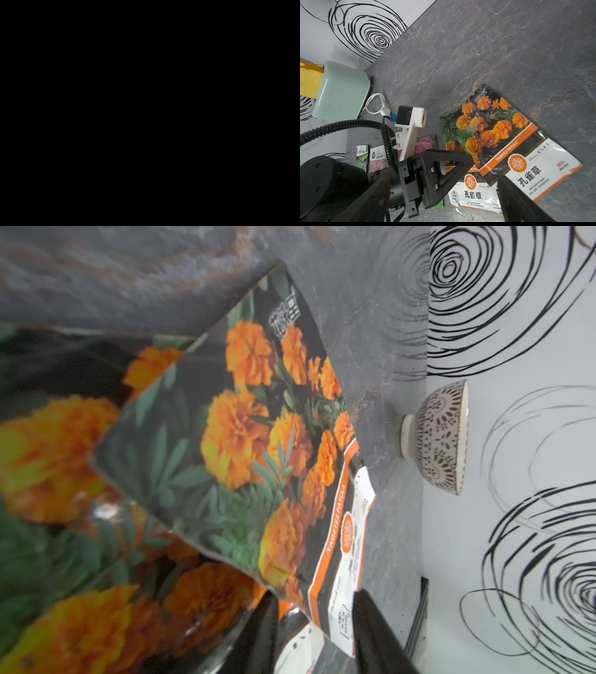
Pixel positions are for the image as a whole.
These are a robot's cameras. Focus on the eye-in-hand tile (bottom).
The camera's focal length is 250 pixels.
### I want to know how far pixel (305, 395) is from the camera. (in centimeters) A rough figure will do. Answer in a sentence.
Seen from the camera, pixel (305, 395) lies at a depth of 12 centimeters.

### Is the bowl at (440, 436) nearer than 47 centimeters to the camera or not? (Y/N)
Y

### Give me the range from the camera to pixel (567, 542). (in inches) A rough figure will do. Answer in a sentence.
Pixel (567, 542) sits 13 inches from the camera.

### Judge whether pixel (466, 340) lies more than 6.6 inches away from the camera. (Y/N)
Y

